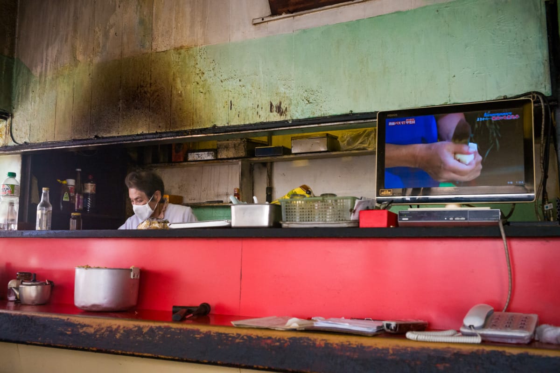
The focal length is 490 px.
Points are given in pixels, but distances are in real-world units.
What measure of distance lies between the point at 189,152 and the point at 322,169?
4.95ft

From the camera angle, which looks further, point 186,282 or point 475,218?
point 186,282

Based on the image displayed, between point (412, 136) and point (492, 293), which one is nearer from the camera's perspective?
point (492, 293)

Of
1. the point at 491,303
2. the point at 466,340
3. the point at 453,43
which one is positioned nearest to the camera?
the point at 466,340

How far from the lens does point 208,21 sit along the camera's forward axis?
377 cm

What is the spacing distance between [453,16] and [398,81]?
0.51m

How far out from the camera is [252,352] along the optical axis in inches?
66.4

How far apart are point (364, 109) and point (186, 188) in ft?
10.1

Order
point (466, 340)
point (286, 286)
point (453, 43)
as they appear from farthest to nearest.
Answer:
point (453, 43)
point (286, 286)
point (466, 340)

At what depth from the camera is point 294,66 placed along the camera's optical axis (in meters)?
3.44

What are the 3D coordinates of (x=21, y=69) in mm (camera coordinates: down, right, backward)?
(-1042, -2301, -4395)

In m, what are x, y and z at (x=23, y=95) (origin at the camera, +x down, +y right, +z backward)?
(-0.81, -2.27, -4.37)

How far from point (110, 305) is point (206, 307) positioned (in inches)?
17.9

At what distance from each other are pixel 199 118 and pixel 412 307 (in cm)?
232

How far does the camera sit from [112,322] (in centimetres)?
199

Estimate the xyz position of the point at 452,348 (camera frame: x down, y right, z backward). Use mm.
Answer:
(471, 501, -1433)

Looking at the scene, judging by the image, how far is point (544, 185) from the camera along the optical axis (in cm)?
231

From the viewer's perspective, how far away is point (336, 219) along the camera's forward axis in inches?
82.6

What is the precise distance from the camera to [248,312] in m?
2.14

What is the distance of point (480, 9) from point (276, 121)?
1.46m

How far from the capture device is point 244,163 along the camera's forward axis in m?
5.28

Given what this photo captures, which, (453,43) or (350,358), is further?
(453,43)

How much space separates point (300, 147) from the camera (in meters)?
4.86
